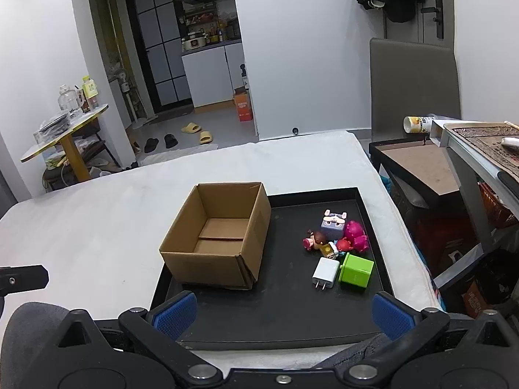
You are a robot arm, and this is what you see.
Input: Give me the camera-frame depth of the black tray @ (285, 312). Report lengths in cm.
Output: approx. 43.4 centimetres
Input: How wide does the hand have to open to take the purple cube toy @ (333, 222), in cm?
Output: approx. 4.5 centimetres
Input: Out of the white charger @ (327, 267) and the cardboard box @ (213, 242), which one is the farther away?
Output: the cardboard box
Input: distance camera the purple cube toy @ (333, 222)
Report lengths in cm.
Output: approx. 52.0 centimetres
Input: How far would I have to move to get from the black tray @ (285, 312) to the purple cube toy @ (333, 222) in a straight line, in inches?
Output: approx. 7.7 inches
